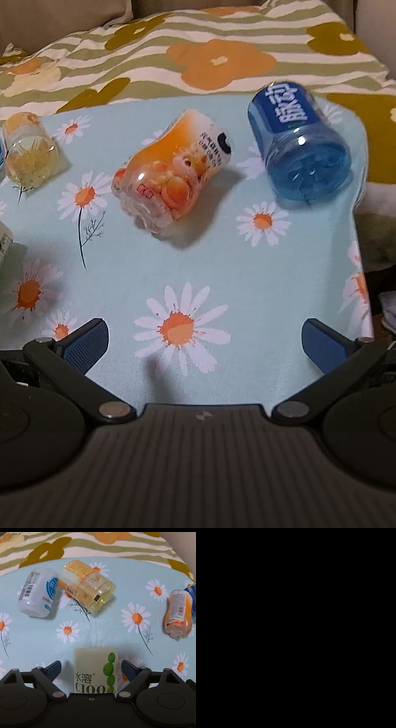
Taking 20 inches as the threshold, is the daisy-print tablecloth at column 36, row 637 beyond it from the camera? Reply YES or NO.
NO

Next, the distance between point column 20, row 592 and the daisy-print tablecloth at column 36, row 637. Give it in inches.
The direct distance between point column 20, row 592 and the daisy-print tablecloth at column 36, row 637 works out to 4.5 inches.

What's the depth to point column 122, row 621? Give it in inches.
Relative to the camera, point column 122, row 621 sits at a depth of 7.9 inches.

